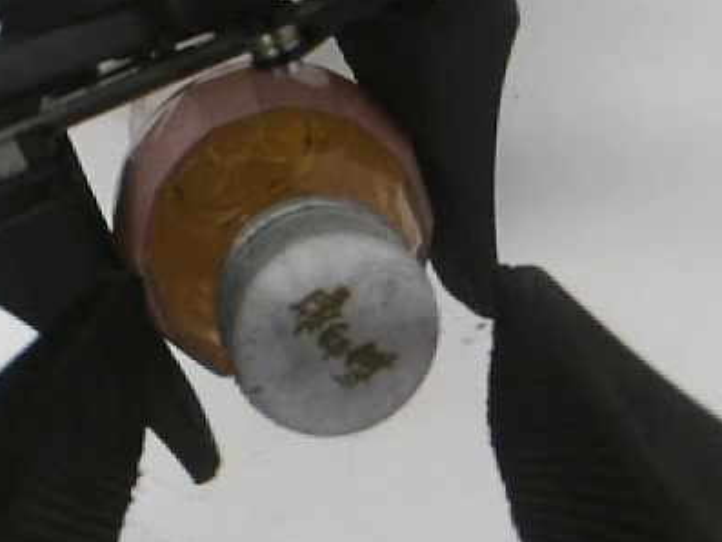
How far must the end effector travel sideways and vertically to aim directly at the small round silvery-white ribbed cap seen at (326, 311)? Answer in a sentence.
Centering the claw on the small round silvery-white ribbed cap seen at (326, 311) means moving it 0.0 centimeters to the right and 0.7 centimeters up.
